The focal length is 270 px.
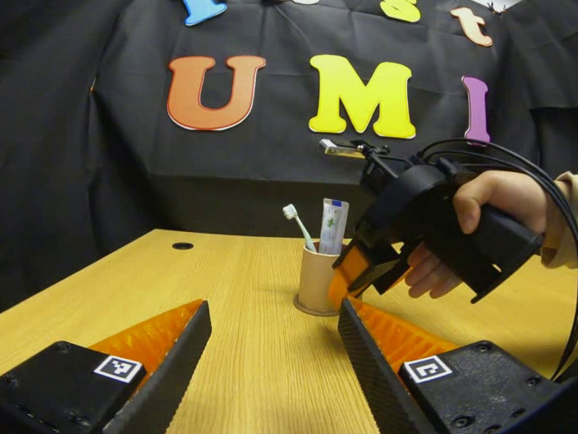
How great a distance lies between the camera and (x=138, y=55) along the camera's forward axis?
1.836ft

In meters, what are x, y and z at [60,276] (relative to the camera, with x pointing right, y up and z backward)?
(-0.605, -0.201, -0.502)

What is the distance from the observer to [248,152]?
686 mm

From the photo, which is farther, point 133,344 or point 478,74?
point 478,74

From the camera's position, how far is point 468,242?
18.5cm

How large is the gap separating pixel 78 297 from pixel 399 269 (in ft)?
1.358

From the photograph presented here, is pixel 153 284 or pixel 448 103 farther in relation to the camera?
pixel 448 103

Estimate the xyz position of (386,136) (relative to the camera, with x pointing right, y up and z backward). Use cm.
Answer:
(29.7, 26.9, -73.0)

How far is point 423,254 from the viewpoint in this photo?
23.6 cm

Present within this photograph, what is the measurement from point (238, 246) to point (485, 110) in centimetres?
98.4

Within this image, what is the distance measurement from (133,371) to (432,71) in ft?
3.450

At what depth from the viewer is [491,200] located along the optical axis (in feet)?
0.537

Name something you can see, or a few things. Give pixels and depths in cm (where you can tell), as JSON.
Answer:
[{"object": "toothbrush", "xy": [292, 214]}, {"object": "cup", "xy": [317, 280], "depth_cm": 33.5}]

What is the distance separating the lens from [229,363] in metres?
0.223

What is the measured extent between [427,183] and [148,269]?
44.6 cm

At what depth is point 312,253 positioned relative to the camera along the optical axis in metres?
0.336

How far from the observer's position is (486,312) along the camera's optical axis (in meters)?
0.300
